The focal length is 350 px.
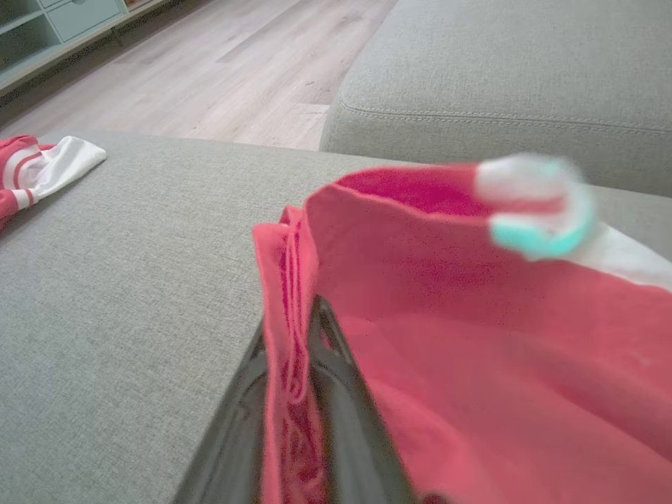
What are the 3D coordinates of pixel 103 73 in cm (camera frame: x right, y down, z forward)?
(-122.4, -95.4, 173.7)

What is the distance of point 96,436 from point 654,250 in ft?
1.025

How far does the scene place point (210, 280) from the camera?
0.685ft

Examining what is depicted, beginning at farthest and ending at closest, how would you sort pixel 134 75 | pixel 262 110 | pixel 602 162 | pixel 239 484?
pixel 134 75
pixel 262 110
pixel 602 162
pixel 239 484

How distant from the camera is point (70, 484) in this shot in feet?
0.443

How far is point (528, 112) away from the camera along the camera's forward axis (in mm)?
392

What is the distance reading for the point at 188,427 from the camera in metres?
0.148

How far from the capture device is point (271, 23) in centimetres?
186.9

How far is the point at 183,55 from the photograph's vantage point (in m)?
1.720

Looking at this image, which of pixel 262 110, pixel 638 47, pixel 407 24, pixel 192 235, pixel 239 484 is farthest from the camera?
pixel 262 110

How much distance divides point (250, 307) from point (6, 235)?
0.260 metres

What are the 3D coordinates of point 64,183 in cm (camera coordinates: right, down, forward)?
(-26.2, -6.7, 30.6)

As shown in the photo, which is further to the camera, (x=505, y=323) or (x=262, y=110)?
(x=262, y=110)

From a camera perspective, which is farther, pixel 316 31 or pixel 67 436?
pixel 316 31

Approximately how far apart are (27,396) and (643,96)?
0.566 metres

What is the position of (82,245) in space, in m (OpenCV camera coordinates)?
(-0.197, -0.006, 0.247)

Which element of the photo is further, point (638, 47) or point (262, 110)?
point (262, 110)

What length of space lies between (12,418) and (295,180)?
24.3 centimetres

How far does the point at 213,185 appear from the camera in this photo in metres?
0.292

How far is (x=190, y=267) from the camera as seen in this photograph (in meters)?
0.219

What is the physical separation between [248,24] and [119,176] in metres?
2.013

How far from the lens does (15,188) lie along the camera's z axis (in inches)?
11.16

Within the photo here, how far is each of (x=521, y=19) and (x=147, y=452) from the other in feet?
1.999
